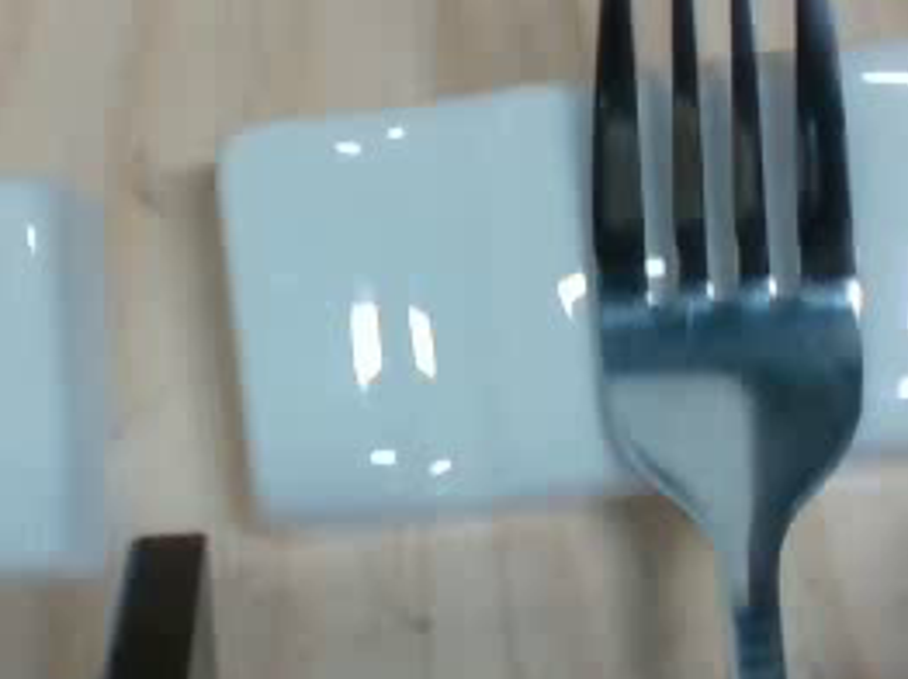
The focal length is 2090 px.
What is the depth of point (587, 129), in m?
0.215
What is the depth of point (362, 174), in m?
0.219
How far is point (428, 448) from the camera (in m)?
0.217
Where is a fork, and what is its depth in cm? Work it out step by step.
Position in the image: (729, 379)
Opposite edges: (600, 378), (859, 361)
Apparent size = √((859 − 600)² + (378 − 361)²) = 260 px
Physical size ≈ 2.5 cm
Depth = focal length × physical size / apparent size = 2090 × 2.5 / 260 = 20.1 cm
